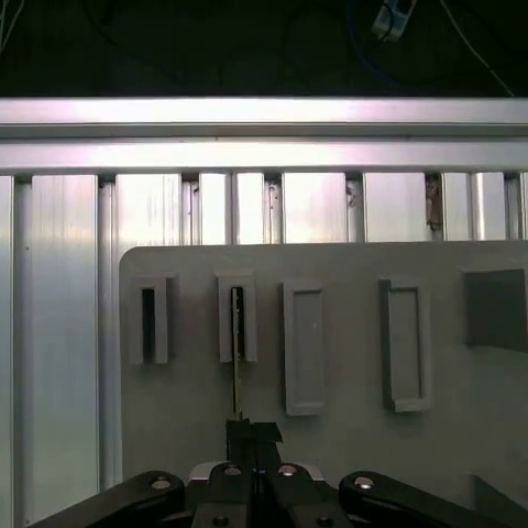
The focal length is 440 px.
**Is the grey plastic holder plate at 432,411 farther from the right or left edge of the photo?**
left

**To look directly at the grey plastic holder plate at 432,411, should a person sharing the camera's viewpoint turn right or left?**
right

